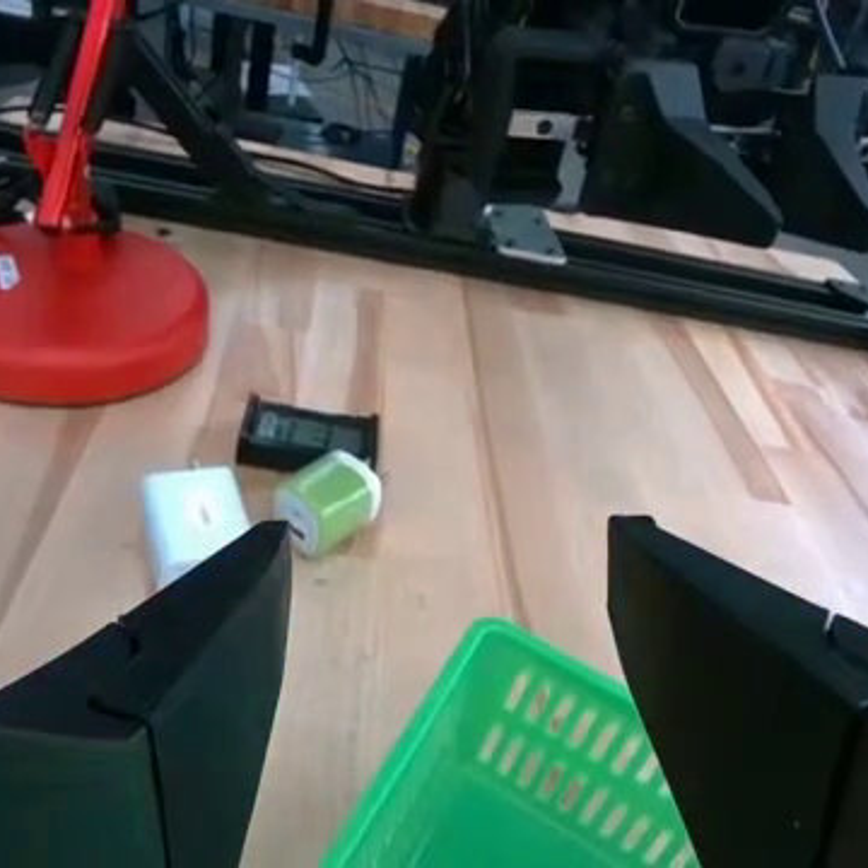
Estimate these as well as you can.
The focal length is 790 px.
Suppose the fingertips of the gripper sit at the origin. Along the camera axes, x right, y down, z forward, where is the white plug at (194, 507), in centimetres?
(-8.4, 1.2, 18.4)
